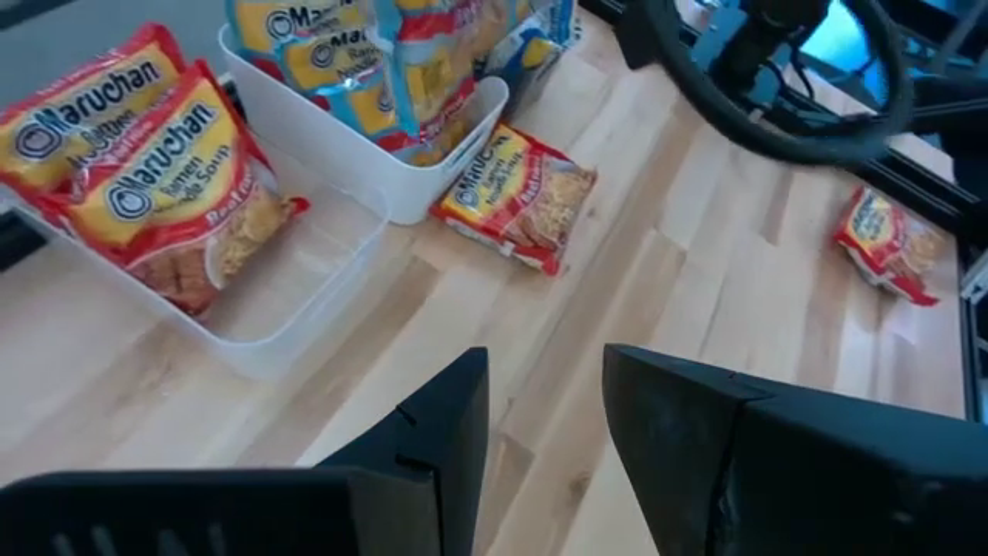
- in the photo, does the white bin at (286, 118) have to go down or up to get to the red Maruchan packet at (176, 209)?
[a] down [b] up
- [a]
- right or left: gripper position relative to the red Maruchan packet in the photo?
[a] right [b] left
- [a]
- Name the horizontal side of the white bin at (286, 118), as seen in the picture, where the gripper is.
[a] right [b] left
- [a]
